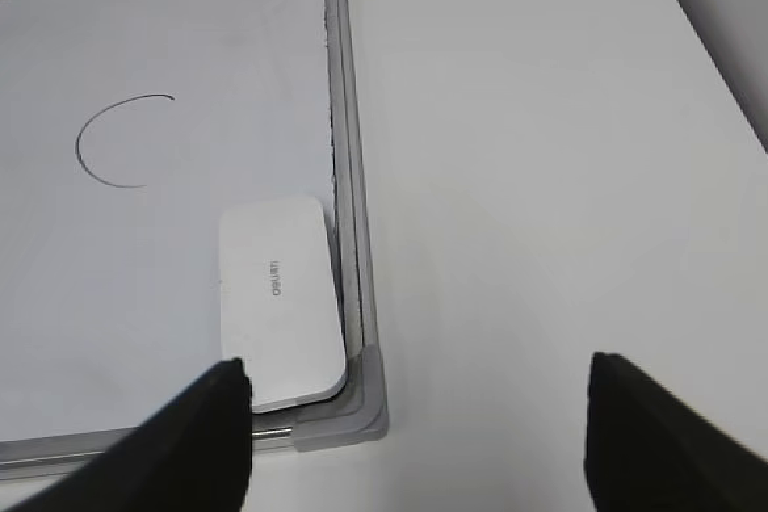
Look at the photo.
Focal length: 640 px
To line the gripper up with the white eraser at pixel x=281, y=322, it needs to move 62 mm to the left.
Projected onto the approach axis, the distance from the fingertips to the faint short stroke at pixel x=80, y=158 comes to 319 mm.
Counting only the direction the gripper points, the white eraser at pixel x=281, y=322 is ahead of the jaw tips by 173 mm.
Horizontally, the faint short stroke at pixel x=80, y=158 is offset from the gripper to the left.
